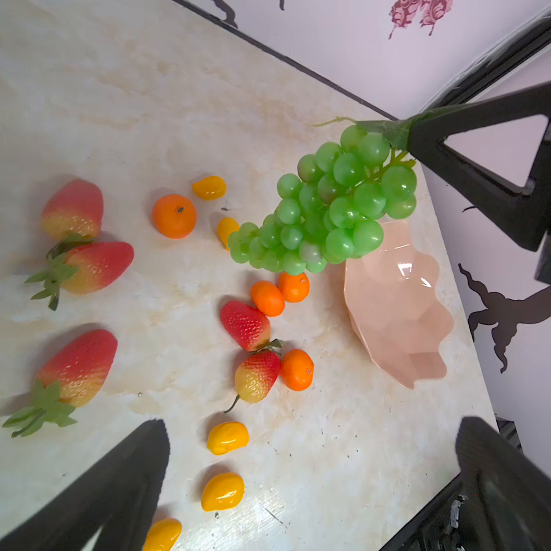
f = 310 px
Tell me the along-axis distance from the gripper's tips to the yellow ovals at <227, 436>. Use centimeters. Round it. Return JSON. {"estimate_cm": 12}
